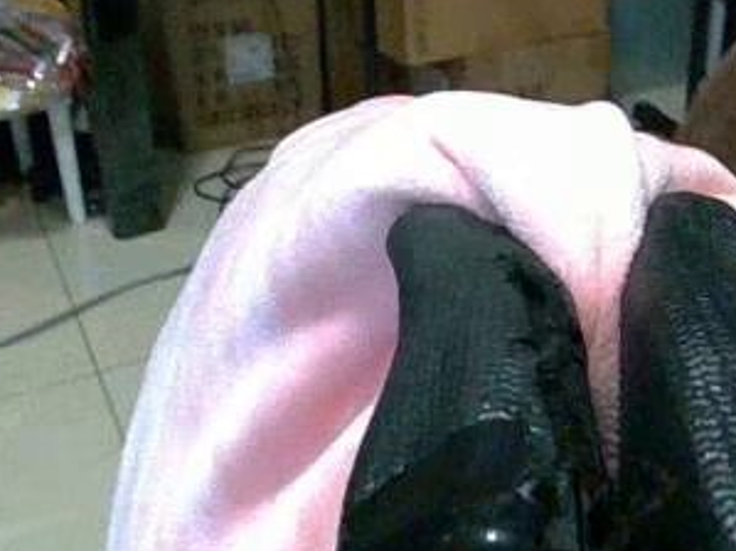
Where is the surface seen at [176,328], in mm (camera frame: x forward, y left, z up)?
(149, 27, -7)

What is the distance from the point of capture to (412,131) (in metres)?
0.103

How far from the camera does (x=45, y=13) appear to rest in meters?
1.525

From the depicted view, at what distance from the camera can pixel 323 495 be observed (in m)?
0.113

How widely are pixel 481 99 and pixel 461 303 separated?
0.038 m

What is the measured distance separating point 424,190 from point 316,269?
0.017 meters

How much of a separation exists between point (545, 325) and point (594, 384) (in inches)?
0.57

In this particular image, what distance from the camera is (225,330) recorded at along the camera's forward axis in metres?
0.122

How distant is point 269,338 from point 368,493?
0.049 metres

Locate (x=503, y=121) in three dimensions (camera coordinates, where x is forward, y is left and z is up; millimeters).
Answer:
(101, -14, 16)

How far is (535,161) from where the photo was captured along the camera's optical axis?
0.308 ft

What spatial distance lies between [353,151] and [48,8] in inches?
61.49

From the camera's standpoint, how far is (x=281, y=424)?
115mm

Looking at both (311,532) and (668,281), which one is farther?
(311,532)

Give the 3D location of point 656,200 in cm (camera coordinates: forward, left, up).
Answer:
(9.3, -2.8, 0.7)

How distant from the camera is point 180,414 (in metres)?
0.132

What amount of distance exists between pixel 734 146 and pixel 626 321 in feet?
1.599

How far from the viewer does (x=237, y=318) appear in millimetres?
120

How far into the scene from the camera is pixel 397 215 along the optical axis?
100mm
